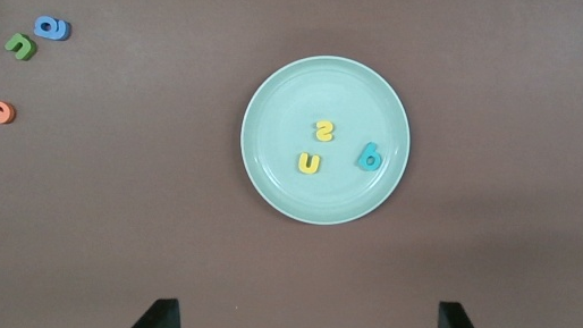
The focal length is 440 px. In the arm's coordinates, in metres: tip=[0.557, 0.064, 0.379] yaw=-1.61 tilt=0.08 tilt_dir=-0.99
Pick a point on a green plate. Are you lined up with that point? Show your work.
Green plate: at (324, 87)
Spot straight below the gripper: (311, 178)
Gap right in the picture ≈ 0.019 m
Gap up in the picture ≈ 0.110 m
Picture right, in the arm's axes = (cos(yaw), sin(yaw)) = (cos(-1.61), sin(-1.61)) = (-0.039, -0.999)
Picture up, in the arm's axes = (-sin(yaw), cos(yaw)) = (0.999, -0.039)
Move = gap right × picture right + gap up × picture up = 0.019 × (-0.039, -0.999) + 0.110 × (0.999, -0.039) = (0.109, -0.023) m
Goal = tip + move = (0.557, 0.064) + (0.109, -0.023) = (0.666, 0.041) m
Distance to move = √(0.109² + (-0.023)²) = 0.111 m
Lined up (within 0.02 m)? 0.111 ≥ 0.02, so no
